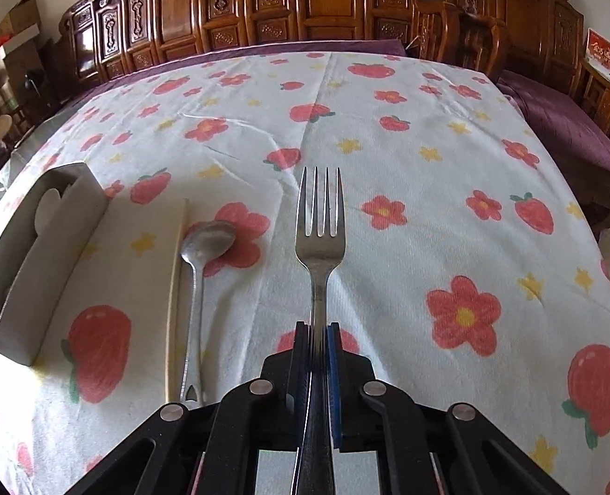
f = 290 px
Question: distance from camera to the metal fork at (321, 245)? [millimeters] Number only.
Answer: 152

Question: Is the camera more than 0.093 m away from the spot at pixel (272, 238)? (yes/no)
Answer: Yes

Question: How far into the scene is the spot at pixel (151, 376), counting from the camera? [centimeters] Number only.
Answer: 15.3

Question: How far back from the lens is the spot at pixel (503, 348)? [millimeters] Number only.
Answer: 143

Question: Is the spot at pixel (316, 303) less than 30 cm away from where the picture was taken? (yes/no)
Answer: Yes

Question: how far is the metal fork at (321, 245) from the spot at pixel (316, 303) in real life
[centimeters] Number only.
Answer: 3.2

